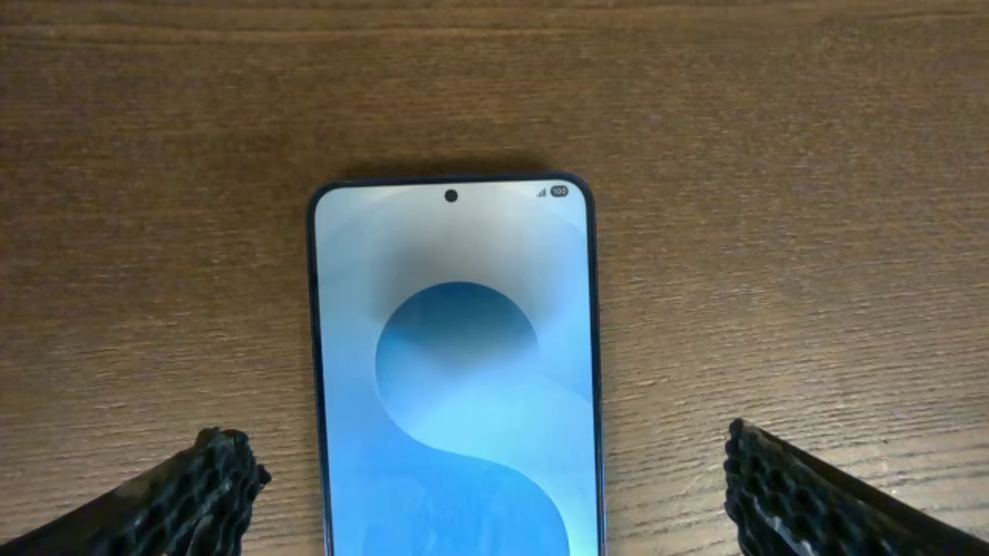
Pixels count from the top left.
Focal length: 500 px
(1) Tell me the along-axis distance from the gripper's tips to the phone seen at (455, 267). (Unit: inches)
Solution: 1.9
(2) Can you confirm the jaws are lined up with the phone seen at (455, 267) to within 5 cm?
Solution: Yes.
